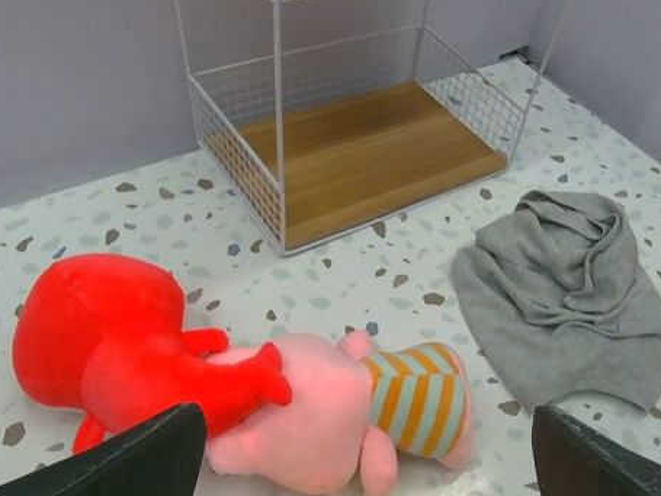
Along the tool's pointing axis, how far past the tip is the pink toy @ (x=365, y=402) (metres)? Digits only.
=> 0.138
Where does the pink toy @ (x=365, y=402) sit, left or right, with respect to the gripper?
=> left
